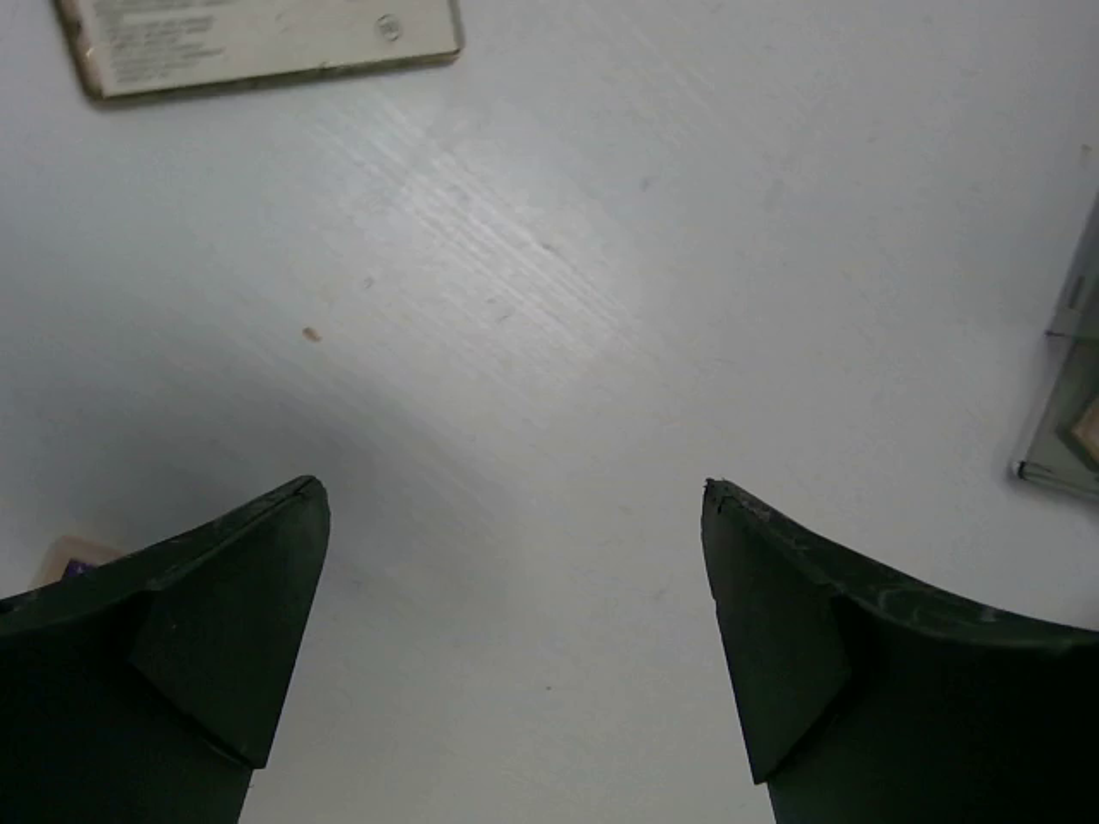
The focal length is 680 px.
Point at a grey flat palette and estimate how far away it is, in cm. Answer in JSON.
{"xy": [258, 43], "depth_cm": 23.0}
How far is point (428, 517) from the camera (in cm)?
28.7
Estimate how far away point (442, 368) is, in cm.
27.8
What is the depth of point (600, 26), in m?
0.272
